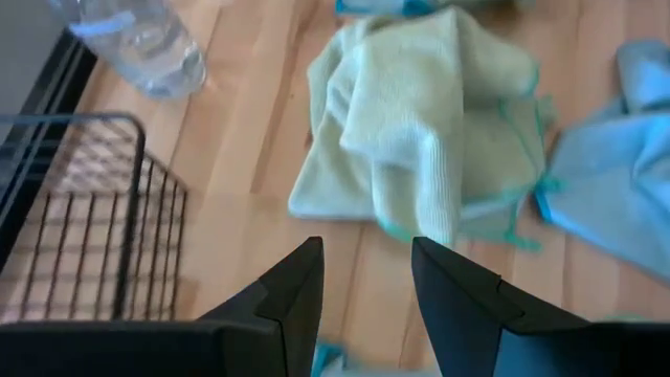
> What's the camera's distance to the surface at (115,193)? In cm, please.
about 36 centimeters
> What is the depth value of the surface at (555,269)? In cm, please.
about 31 centimeters
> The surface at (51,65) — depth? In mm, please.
about 386 millimeters
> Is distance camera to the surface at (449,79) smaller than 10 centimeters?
no
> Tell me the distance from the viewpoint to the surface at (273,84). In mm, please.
about 377 millimeters
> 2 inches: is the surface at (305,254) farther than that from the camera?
yes
